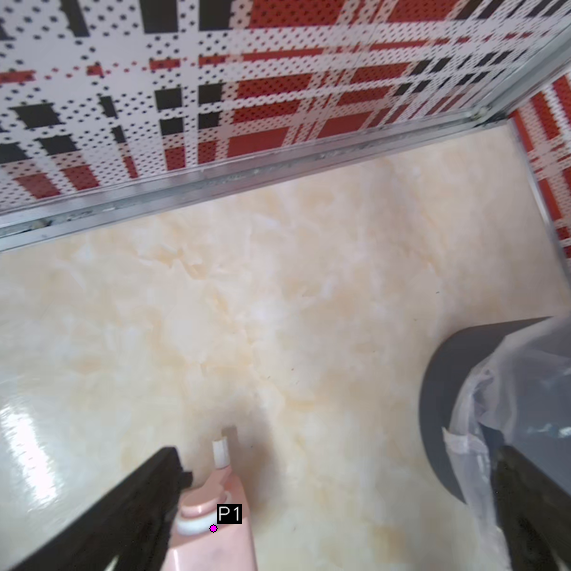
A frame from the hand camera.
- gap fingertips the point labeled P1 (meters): 0.161
